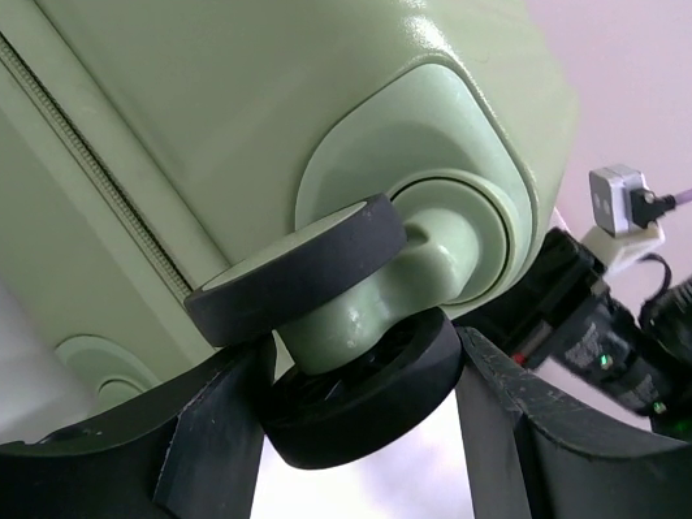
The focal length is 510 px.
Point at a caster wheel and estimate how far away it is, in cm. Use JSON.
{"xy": [324, 420], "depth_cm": 10.7}
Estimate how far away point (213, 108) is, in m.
0.182
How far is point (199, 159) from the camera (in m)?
0.189
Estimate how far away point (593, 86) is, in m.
0.700
